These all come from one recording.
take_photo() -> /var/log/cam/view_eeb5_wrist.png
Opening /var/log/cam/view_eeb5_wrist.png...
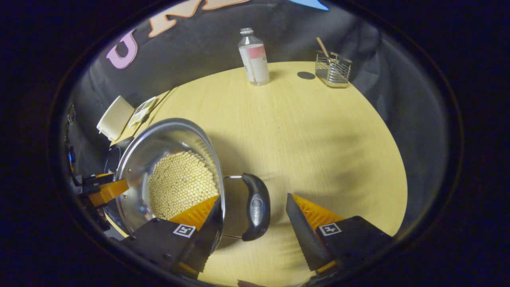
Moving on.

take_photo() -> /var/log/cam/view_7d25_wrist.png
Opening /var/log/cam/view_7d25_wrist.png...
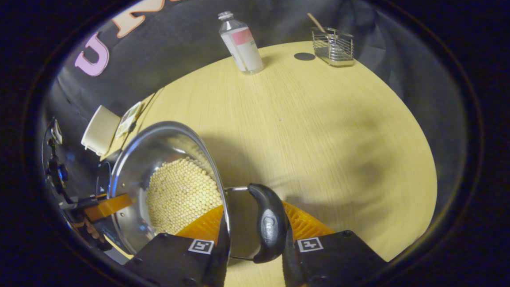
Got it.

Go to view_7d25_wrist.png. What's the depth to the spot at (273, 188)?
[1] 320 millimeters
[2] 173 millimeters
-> 2
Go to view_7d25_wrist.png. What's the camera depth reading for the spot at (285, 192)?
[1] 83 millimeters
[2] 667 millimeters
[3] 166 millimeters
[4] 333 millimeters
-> 3
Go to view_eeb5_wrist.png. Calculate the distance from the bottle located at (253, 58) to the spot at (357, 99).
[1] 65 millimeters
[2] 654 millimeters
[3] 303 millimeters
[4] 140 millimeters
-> 3
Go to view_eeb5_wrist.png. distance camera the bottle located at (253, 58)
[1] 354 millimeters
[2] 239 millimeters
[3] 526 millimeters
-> 2
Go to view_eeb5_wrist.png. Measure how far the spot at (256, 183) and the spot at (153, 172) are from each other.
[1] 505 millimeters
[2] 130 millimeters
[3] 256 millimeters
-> 3
